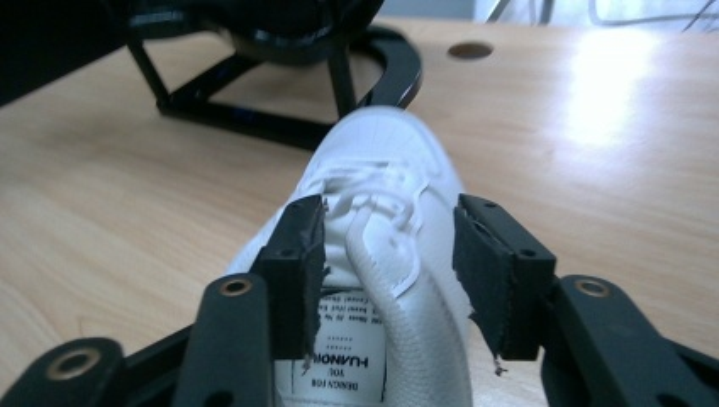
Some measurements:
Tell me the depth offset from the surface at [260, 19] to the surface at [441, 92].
About 0.100 m.
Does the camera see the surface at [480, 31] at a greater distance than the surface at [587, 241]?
Yes.
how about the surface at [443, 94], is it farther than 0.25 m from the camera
Yes.
